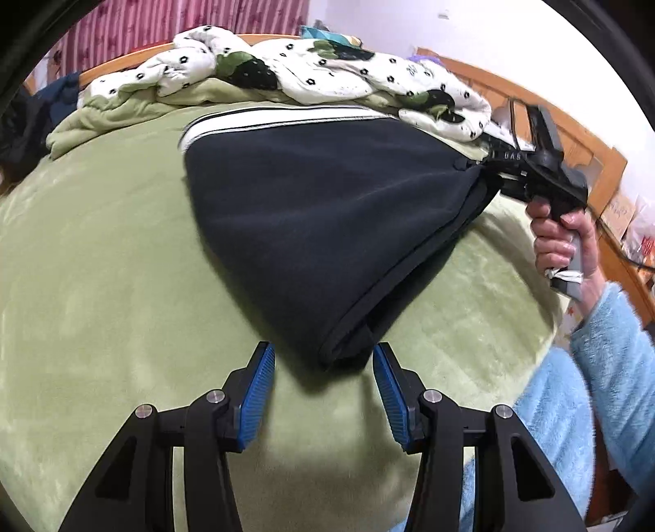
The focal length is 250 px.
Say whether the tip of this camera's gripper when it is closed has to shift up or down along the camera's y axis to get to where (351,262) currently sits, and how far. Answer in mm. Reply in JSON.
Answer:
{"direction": "up", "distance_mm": 46}

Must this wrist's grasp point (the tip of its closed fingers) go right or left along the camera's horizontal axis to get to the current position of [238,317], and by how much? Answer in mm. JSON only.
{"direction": "left", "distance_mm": 54}

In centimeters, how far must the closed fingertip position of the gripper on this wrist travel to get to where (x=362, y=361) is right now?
3.3

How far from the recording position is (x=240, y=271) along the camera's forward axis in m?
0.147

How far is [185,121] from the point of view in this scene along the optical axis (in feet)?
1.372

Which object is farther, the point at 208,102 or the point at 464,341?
the point at 208,102

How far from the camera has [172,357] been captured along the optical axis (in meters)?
0.127

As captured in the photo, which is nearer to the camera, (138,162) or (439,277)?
(439,277)

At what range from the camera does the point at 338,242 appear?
5.65 inches

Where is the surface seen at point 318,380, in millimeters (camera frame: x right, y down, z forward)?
(-3, 56, 138)

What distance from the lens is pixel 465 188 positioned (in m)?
0.215

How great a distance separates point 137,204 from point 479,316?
36.8 cm

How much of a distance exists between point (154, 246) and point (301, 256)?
14.2cm

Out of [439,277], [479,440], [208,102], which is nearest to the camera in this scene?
[479,440]

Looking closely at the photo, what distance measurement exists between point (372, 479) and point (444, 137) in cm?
84.6

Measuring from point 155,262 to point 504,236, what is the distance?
410mm

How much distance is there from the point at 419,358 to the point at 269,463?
115 millimetres

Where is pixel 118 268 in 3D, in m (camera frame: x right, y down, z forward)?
(-0.173, -0.012, 0.159)

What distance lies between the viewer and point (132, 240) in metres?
0.181

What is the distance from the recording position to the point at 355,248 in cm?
14.2

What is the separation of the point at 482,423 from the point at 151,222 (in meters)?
0.281

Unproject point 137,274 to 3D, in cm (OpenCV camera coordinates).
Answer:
(-14.8, -0.7, 15.9)

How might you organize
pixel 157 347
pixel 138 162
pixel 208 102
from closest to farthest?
pixel 157 347
pixel 138 162
pixel 208 102

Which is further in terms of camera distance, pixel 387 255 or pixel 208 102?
pixel 208 102

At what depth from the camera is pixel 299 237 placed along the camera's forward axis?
0.143 m

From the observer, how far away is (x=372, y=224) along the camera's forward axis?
0.157m

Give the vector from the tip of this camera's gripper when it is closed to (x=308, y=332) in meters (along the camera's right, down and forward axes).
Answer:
(-0.007, -0.011, -0.011)
